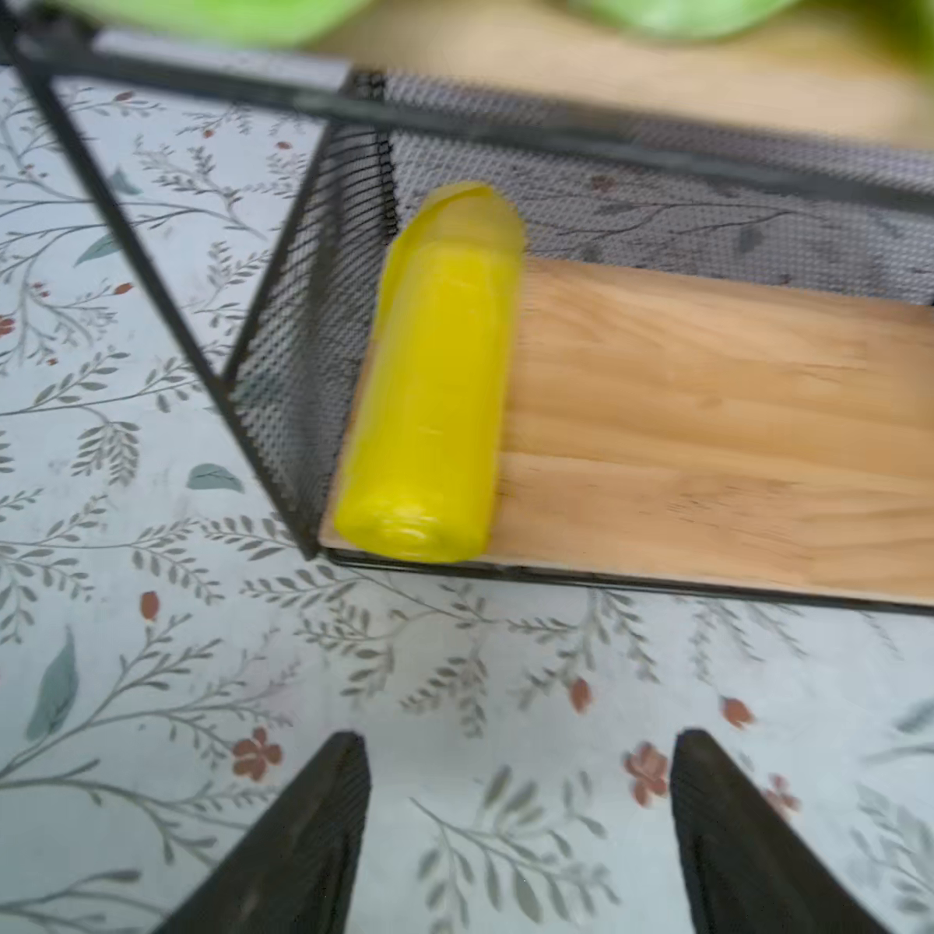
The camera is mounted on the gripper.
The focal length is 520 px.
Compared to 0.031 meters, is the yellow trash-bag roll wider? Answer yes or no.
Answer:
Yes.
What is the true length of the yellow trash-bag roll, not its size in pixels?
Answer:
0.142 meters.
